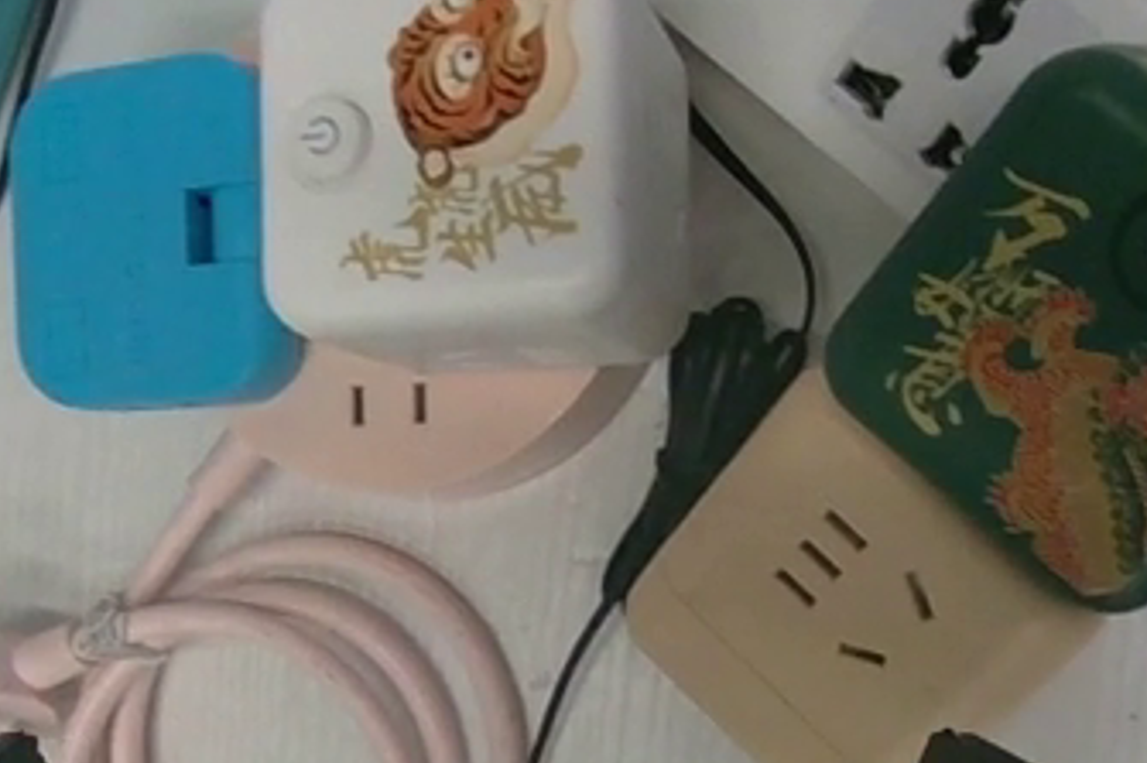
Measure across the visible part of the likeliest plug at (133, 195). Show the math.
Real size ≈ 6.4 cm
Opposite edges: (113, 71), (169, 405)
Size in the image = sqrt((169 - 113)^2 + (405 - 71)^2) = 339 px
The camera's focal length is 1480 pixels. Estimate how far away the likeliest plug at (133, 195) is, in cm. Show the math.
Distance from the camera = focal length * real size / size in the image = 1480 * 6.4 / 339 = 27.9 cm
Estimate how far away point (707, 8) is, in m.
0.257
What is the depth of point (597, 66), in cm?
20.7
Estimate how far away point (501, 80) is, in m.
0.211
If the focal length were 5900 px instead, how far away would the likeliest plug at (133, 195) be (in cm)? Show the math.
Distance from the camera = focal length * real size / size in the image = 5900 * 6.4 / 339 = 111.4 cm
